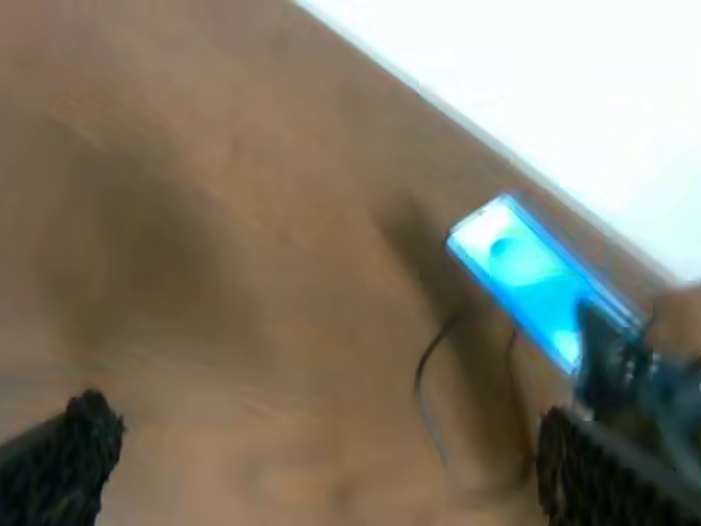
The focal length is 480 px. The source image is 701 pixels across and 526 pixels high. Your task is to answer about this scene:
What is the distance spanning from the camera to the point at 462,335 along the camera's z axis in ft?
1.879

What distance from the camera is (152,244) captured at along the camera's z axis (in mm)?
383

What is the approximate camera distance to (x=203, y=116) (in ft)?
1.491

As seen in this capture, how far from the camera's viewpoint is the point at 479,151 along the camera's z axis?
734 millimetres

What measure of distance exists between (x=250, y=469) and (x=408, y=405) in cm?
18.2

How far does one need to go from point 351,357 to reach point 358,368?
0.045 feet

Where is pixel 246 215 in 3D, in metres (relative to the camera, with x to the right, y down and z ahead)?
(-0.099, -0.045, 0.446)

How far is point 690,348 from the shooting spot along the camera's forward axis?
96.1cm

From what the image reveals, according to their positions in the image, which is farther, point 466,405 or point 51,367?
point 466,405

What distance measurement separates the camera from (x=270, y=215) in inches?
18.23

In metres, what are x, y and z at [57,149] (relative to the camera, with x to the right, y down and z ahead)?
(-0.231, -0.089, 0.362)

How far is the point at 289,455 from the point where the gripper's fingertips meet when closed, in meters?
0.329

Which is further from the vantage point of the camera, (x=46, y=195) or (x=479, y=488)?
(x=479, y=488)

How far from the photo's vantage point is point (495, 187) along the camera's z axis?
730mm

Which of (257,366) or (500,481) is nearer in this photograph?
(257,366)

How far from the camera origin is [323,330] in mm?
456

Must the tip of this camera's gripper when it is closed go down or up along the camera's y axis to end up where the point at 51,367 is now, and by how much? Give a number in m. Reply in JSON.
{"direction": "down", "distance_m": 0.037}

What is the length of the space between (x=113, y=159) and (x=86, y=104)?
53 mm

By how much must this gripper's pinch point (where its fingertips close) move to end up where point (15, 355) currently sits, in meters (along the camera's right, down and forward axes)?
(-0.217, 0.027, 0.206)

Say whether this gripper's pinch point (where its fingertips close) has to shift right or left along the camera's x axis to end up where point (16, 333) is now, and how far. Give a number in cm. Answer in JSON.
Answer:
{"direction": "left", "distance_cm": 21.9}

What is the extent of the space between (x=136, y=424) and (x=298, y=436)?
5.31 inches

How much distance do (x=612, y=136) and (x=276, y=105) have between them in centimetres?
56.8

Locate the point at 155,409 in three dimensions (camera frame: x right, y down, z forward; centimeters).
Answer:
(-14.4, 10.8, 34.3)

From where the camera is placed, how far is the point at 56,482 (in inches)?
3.17

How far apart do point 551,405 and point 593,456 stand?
61.4 centimetres

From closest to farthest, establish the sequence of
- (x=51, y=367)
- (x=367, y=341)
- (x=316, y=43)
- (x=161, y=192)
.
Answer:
(x=51, y=367), (x=161, y=192), (x=367, y=341), (x=316, y=43)

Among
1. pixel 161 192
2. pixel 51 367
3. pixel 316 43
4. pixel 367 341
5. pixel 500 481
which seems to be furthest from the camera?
pixel 316 43
